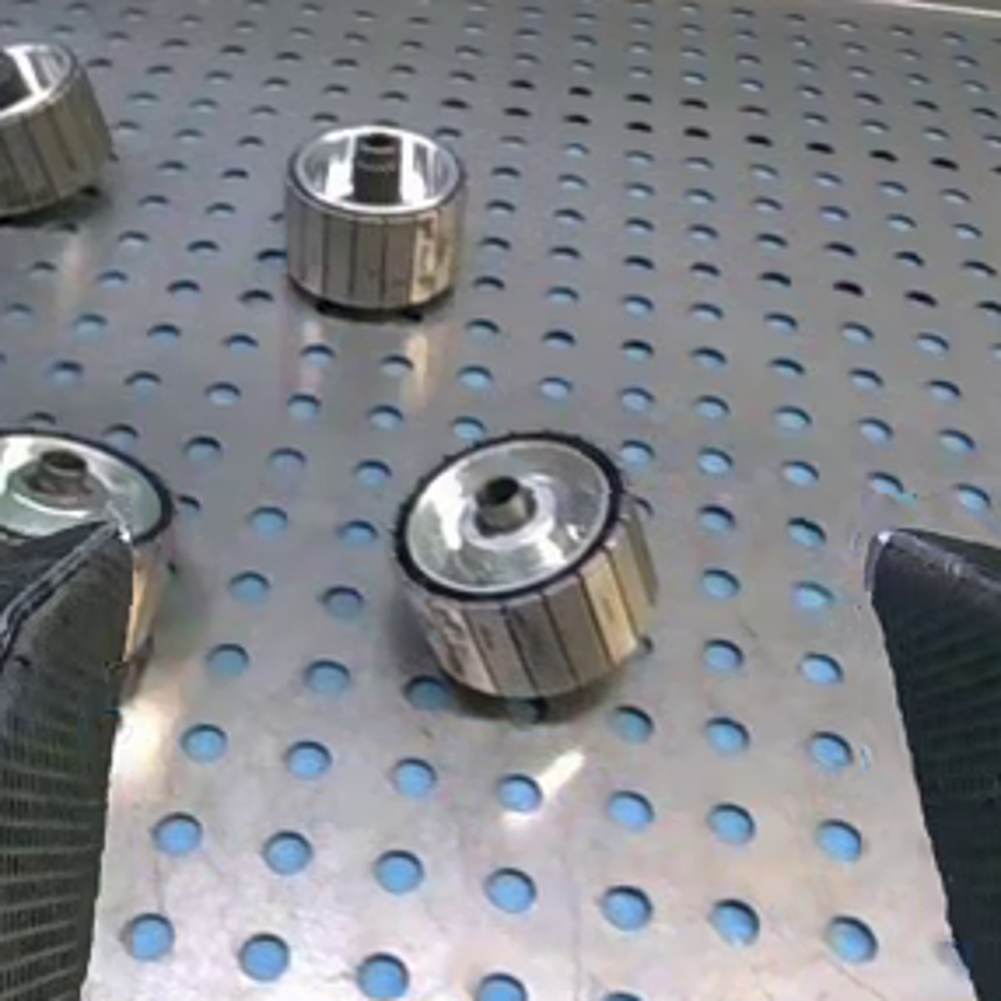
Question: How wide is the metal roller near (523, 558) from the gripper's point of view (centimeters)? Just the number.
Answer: 3.4

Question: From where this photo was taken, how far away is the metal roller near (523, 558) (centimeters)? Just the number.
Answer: 20.0

